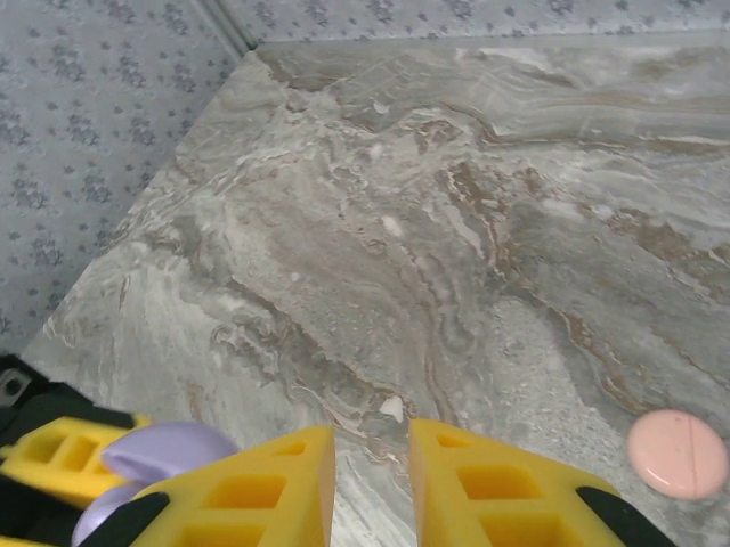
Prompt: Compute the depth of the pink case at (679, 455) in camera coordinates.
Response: 25.4 cm

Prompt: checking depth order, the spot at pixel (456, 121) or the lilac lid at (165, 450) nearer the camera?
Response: the lilac lid at (165, 450)

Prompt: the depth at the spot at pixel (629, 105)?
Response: 40.2 cm

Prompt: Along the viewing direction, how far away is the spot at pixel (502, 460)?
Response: 7.1 cm

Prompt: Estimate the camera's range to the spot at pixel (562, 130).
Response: 41.8 cm

